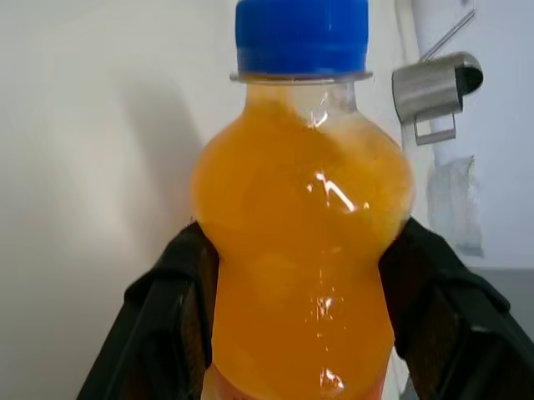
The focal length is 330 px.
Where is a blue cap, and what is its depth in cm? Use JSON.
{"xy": [284, 37], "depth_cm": 6.5}
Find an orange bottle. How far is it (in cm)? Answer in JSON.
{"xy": [303, 187], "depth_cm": 7.2}
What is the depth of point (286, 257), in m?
0.08
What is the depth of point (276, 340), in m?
0.09
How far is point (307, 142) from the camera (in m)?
0.07
